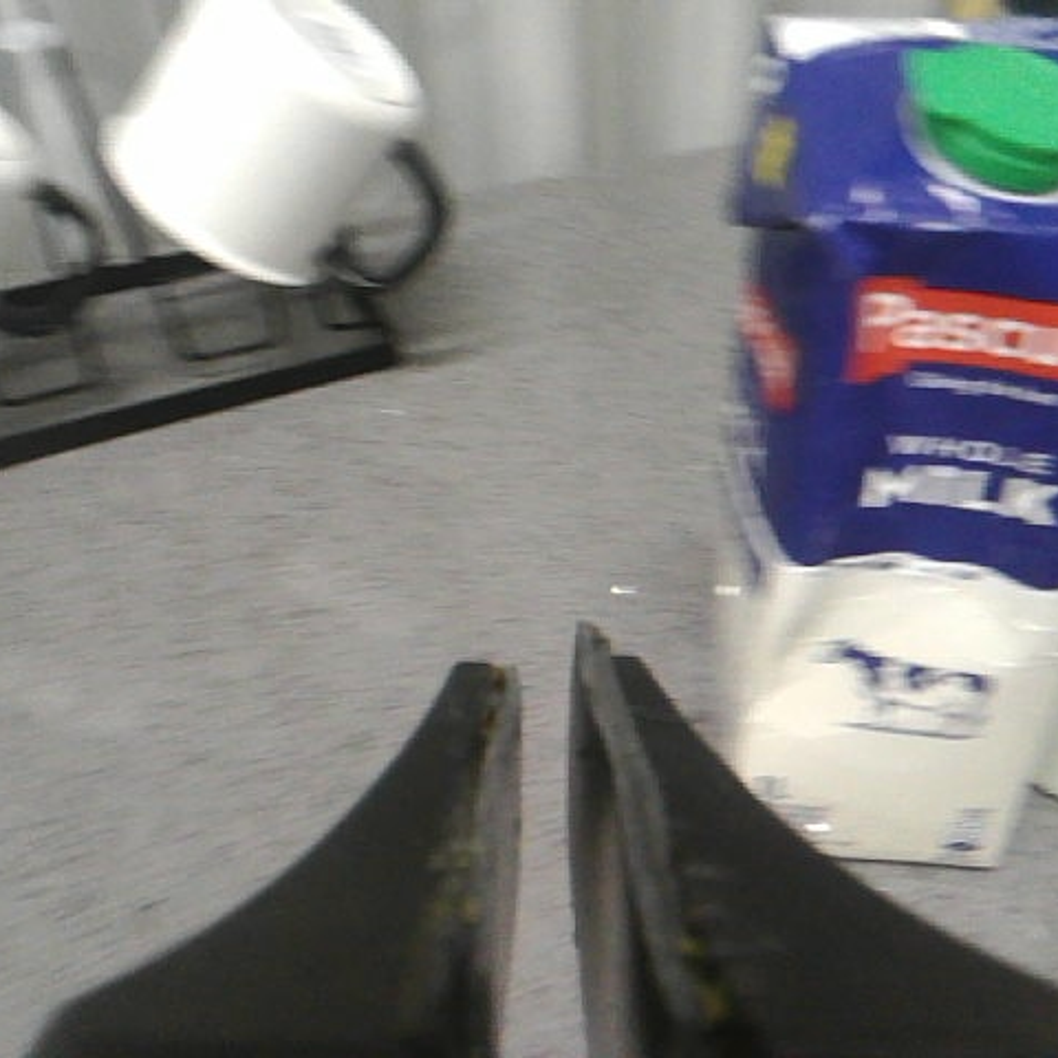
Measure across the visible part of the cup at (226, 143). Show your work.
True span ≈ 11.5 cm
Opposite edges: (104, 143), (404, 143)
Span in the image = 404 − 104 = 300 px
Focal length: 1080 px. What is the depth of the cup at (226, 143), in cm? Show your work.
Distance from the camera = focal length × true span ÷ span in the image = 1080 × 11.5 ÷ 300 = 41.4 cm
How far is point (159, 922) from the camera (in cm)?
29.0
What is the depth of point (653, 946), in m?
0.07
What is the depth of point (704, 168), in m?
0.67
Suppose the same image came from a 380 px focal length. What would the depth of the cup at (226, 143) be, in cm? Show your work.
Distance from the camera = focal length × true span ÷ span in the image = 380 × 11.5 ÷ 300 = 14.6 cm
